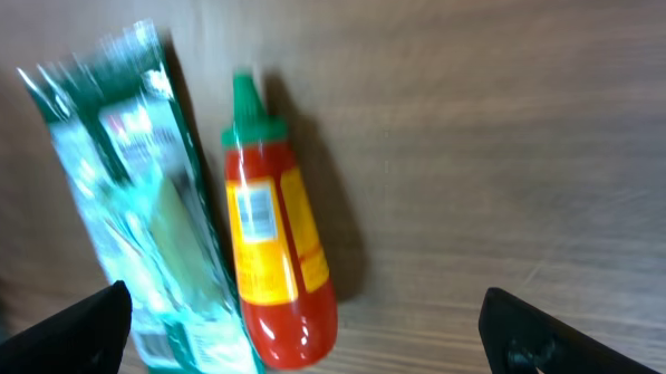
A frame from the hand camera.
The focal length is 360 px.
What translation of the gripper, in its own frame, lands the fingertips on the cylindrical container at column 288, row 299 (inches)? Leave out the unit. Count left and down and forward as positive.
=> [+0.4, +3.3, +3.5]
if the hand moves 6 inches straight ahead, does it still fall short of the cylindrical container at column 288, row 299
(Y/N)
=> N
